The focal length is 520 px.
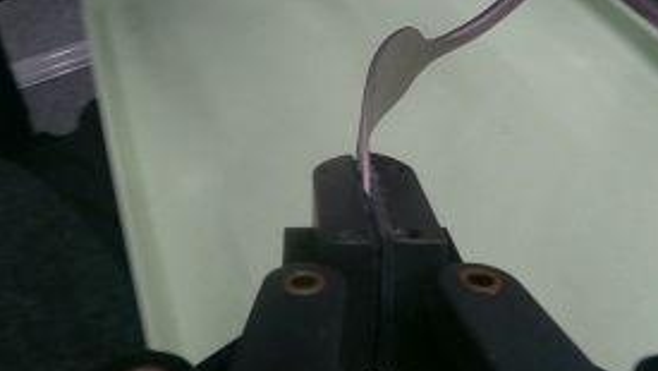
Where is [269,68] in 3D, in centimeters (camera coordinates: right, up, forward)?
(-3.3, 6.4, 28.0)

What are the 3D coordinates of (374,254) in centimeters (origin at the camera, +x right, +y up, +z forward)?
(0.7, -1.0, 7.9)

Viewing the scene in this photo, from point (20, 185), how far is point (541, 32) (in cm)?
30.1

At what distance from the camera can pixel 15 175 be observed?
0.976 feet

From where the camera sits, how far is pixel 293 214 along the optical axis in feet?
0.758

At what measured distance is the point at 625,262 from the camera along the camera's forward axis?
0.682 ft

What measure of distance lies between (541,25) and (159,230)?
0.224 metres

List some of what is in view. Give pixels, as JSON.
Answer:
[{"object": "spoon", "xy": [393, 80]}]

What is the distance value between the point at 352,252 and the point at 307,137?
7.02 inches

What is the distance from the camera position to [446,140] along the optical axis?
245mm

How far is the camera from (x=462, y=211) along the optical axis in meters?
0.225

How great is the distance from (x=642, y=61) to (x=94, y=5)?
0.308m

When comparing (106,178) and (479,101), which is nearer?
(479,101)

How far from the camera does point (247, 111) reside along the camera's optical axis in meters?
0.264

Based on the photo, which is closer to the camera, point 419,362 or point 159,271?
point 419,362

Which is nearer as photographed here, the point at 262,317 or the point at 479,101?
the point at 262,317

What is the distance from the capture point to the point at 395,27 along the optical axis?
0.289 meters

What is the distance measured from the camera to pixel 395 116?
25.6 cm
